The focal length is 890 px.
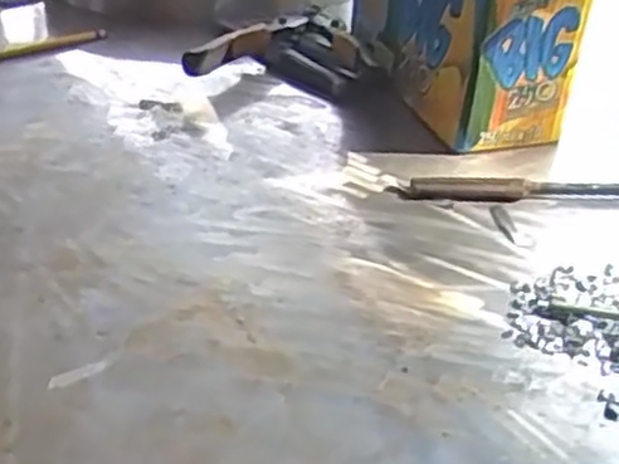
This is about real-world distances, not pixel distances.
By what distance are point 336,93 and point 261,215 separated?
0.206 metres

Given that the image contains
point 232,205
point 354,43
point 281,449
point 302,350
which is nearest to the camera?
point 281,449

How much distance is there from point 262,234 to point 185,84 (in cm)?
23.3

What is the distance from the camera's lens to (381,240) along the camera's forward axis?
62.1cm

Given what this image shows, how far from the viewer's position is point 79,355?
0.511m

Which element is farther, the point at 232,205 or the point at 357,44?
the point at 357,44

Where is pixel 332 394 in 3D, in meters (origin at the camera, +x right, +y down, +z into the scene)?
(0.013, 0.089, 0.494)

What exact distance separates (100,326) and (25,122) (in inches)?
10.71

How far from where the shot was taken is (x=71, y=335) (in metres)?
0.524

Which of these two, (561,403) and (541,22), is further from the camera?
(541,22)

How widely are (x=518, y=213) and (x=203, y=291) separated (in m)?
0.248

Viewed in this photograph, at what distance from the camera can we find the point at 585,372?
51.7 centimetres

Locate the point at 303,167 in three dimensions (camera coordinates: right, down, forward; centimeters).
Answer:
(-0.5, -5.0, 69.5)

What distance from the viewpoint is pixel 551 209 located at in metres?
0.671

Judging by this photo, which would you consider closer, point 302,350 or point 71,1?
point 302,350

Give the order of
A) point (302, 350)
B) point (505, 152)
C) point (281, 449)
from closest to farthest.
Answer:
point (281, 449), point (302, 350), point (505, 152)

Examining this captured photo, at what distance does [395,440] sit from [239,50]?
18.05 inches

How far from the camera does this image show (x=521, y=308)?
56.3 centimetres

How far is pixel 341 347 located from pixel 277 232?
128mm

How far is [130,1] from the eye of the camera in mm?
935

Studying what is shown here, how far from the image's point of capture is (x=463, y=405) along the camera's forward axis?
1.621 ft

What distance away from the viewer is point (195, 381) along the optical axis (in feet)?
1.627

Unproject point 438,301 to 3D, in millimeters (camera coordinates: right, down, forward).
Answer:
(81, 44, 567)
